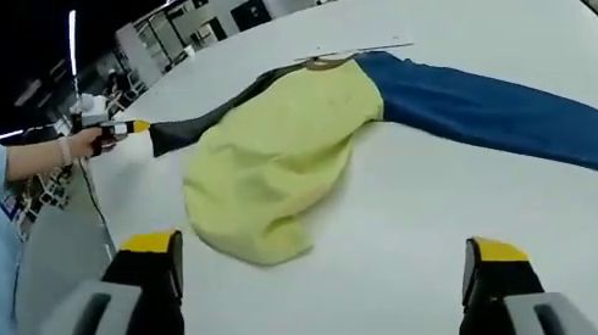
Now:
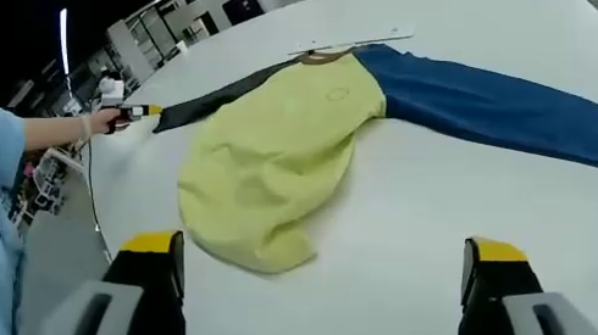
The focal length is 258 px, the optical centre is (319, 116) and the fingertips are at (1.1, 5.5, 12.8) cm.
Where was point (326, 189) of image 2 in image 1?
[323, 187]
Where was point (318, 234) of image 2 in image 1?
[315, 228]
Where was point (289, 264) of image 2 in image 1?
[286, 256]
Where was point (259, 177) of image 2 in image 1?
[260, 175]
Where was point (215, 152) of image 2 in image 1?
[220, 152]
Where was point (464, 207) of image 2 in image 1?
[459, 207]
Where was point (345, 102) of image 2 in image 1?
[345, 106]
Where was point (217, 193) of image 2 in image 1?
[220, 189]
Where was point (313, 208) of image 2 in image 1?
[310, 204]
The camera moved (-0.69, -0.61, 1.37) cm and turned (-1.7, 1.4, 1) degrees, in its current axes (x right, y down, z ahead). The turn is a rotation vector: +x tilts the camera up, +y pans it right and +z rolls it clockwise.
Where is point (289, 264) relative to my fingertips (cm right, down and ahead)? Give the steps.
Match in image 1: (286, 256)
Lens distortion: too large to triangulate
Estimated depth ≈ 19.4 cm
Right of the camera ≈ -2.5 cm
Down from the camera ≈ 12.8 cm
Offset = (right, down, depth) - fingertips = (-2.5, 12.8, 19.4) - (1.1, 5.5, 12.8) = (-3.6, 7.3, 6.6) cm
Would the fingertips close on that exact spot? no
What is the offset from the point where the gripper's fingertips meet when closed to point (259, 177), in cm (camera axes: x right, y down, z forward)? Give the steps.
Match in image 1: (260, 175)
Lens distortion: small
Without the rotation = (260, 175) rotated by (1.7, -1.4, -1) degrees = (255, 168)
Parallax in y = 168 - 177 = -9 px, too small to triangulate
Estimated depth ≈ 26.6 cm
Right of the camera ≈ -6.4 cm
Down from the camera ≈ 6.5 cm
Offset = (right, down, depth) - fingertips = (-6.4, 6.5, 26.6) - (1.1, 5.5, 12.8) = (-7.5, 1.0, 13.8) cm
Would the fingertips close on that exact spot? no
